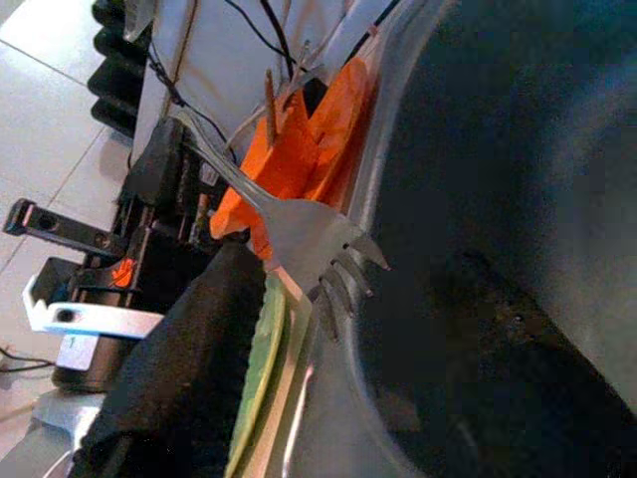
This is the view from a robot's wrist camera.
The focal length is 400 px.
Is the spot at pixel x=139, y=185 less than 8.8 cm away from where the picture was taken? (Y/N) N
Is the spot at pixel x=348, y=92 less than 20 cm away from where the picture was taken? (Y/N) N
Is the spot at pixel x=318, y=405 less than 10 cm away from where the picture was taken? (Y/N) N
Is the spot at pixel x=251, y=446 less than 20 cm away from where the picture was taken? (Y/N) N
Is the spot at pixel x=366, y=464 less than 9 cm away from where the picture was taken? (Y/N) N
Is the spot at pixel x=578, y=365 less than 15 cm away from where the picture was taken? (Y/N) Y
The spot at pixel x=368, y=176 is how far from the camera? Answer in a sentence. That's 28.2 cm.
